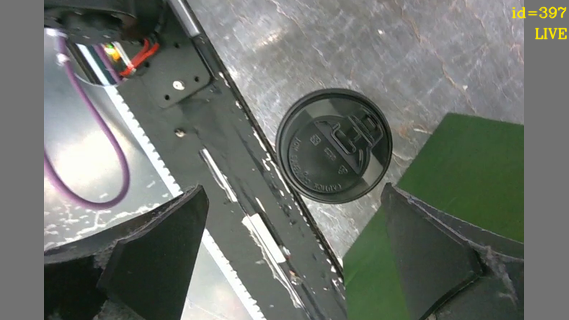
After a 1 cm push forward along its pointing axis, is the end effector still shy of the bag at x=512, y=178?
yes

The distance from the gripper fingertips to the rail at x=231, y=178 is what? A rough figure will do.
Roughly 23 cm.

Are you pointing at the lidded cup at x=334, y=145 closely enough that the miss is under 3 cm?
no

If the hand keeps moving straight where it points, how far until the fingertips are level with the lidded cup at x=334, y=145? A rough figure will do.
About 7 cm, forward only.

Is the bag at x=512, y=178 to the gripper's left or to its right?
It's right for the bag at x=512, y=178.

